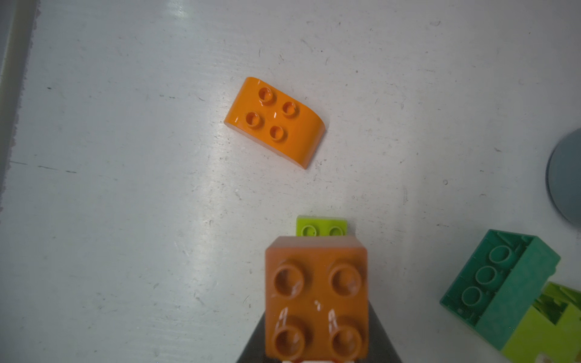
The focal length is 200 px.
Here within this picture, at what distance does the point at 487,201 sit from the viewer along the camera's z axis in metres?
0.15

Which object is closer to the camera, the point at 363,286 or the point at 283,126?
the point at 363,286

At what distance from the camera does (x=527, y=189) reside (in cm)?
15.1

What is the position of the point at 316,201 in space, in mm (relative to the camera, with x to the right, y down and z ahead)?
(10, 8, 144)

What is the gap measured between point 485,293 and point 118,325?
0.768 feet

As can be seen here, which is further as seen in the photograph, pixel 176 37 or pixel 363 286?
pixel 176 37

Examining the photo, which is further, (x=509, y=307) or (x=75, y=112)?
(x=75, y=112)

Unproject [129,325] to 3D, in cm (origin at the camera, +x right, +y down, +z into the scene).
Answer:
(-11.5, 8.5, 13.5)

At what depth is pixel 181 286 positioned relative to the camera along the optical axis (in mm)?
137

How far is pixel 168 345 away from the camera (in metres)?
0.14

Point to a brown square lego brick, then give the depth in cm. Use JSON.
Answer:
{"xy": [316, 301], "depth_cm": 6.2}

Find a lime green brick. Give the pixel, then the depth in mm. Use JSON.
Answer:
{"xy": [322, 228], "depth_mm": 127}

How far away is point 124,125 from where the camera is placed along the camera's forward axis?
5.54 inches

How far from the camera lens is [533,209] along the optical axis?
15.0cm

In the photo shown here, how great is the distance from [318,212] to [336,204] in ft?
0.05

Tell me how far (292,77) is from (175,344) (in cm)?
19.0

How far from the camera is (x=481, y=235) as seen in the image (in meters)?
0.15

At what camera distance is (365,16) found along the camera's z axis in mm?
152

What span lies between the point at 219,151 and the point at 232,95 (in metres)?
0.04
